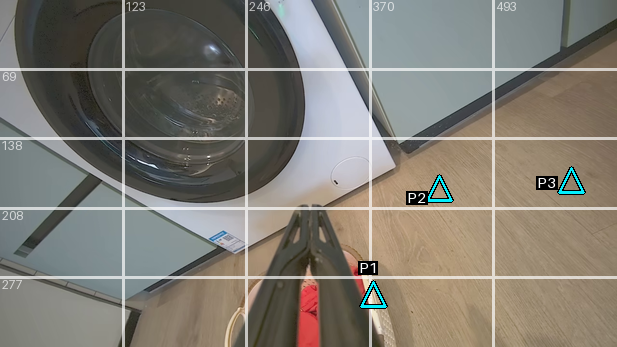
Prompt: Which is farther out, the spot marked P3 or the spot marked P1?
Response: spot marked P3

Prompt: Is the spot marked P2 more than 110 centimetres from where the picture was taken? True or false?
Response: false

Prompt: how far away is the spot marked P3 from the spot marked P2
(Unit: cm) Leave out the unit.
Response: 23.8

